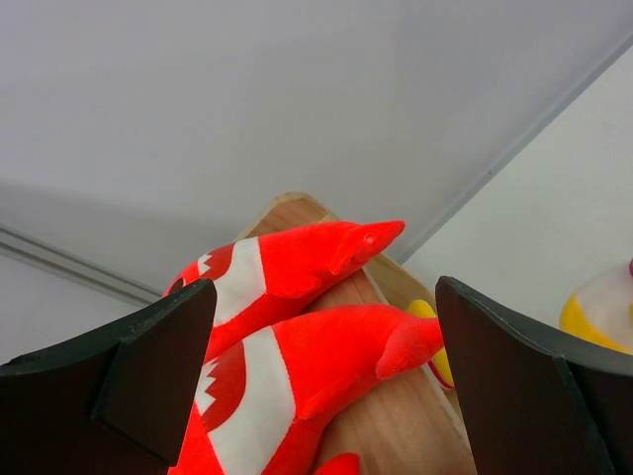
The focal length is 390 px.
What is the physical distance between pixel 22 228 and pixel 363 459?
2.013 ft

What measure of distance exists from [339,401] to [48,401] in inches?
7.69

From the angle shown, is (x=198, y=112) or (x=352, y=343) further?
(x=198, y=112)

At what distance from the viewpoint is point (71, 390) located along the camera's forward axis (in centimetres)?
6.8

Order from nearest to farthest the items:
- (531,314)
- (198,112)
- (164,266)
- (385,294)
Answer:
(385,294) → (198,112) → (531,314) → (164,266)

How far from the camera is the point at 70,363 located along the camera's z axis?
7.0 centimetres

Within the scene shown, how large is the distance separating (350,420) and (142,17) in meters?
0.536

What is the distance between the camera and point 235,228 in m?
0.710

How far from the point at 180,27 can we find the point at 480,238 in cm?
63.2

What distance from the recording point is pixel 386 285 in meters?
0.505

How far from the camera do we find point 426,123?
72.0cm

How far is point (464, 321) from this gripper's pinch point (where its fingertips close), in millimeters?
53

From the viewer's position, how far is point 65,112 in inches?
20.65

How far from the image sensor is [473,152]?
2.608ft

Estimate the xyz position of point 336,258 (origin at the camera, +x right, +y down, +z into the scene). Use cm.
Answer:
(1.1, 1.5, 28.2)

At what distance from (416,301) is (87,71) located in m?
0.518

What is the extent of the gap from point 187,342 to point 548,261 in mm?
686

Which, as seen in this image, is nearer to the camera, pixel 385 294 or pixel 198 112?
pixel 385 294

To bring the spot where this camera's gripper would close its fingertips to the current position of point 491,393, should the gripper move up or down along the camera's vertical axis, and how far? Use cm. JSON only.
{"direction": "down", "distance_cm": 2.1}

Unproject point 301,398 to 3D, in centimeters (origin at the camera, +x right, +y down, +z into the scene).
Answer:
(-1.2, 9.7, 23.4)

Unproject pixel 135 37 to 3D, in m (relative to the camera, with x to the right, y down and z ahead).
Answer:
(-0.245, -0.266, 0.505)

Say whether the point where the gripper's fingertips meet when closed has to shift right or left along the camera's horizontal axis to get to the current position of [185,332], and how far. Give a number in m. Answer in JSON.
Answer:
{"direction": "left", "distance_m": 0.043}

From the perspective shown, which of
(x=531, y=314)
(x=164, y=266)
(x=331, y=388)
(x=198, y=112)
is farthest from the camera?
(x=164, y=266)

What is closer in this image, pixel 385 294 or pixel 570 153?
pixel 385 294

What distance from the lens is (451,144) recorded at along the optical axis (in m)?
0.766

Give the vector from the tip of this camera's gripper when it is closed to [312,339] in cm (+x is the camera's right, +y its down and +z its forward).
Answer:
(-0.7, 4.7, 10.4)

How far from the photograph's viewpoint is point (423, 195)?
814 mm
